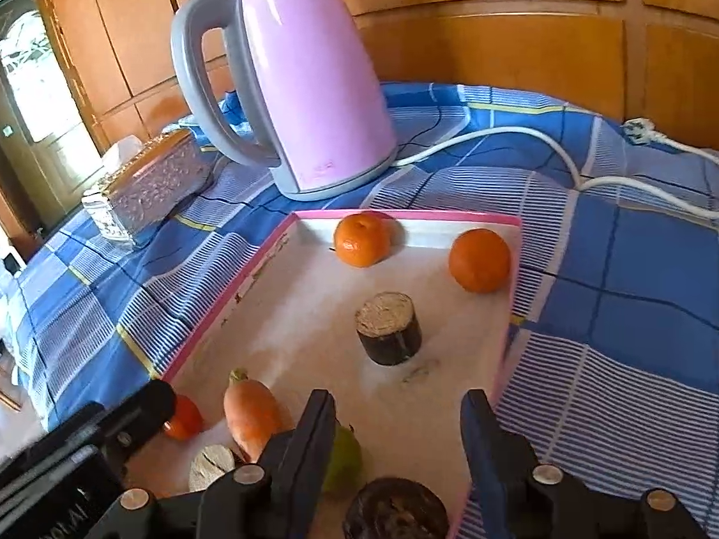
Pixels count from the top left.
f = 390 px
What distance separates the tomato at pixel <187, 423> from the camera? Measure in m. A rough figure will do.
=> about 0.20 m
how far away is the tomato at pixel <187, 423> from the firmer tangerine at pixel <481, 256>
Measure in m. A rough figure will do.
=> about 0.20 m
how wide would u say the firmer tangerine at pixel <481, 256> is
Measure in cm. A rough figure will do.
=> about 4 cm
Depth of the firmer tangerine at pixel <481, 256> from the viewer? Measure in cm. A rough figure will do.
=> about 23 cm
